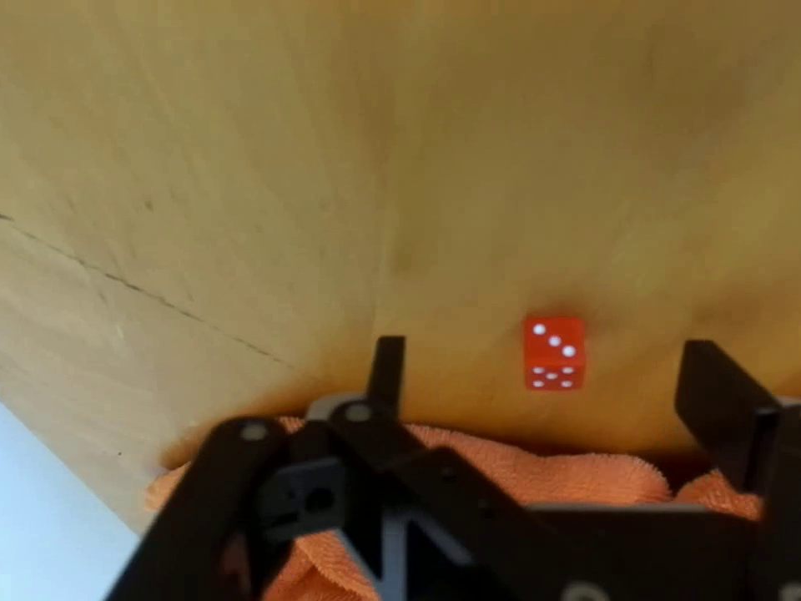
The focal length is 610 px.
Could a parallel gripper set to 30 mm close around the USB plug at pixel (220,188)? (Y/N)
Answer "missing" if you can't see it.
missing
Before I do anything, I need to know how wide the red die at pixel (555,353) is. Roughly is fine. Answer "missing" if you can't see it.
Roughly 17 mm.
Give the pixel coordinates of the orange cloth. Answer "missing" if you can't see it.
(559,476)
